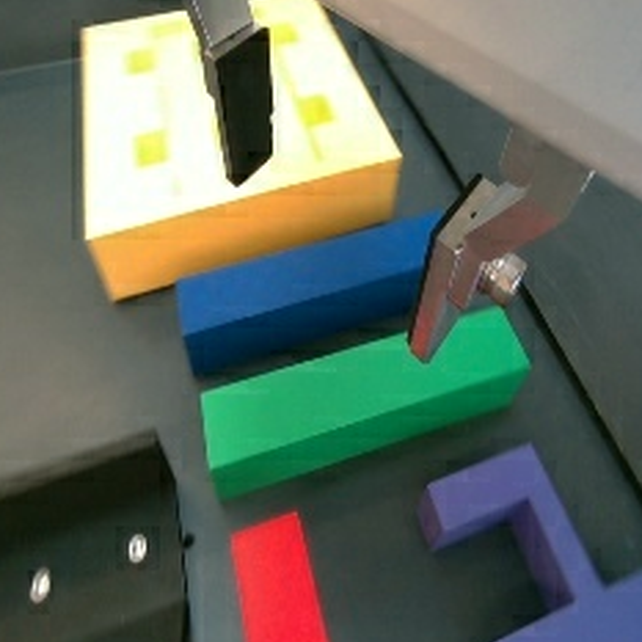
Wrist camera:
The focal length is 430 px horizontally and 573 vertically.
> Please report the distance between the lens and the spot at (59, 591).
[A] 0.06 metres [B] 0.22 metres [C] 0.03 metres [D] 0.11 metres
B
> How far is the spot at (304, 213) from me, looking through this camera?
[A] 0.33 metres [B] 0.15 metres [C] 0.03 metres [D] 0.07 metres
A
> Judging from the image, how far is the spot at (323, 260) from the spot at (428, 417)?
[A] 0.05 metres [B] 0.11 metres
B
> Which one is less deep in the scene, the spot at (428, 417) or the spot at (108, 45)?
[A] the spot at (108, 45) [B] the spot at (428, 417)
B
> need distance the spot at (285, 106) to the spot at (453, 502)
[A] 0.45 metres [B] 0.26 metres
B
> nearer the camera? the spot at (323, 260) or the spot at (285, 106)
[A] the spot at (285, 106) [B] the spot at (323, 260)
B
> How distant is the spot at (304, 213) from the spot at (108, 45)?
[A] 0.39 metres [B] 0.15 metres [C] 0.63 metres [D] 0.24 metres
D
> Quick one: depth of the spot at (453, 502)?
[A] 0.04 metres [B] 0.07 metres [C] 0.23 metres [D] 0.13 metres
C
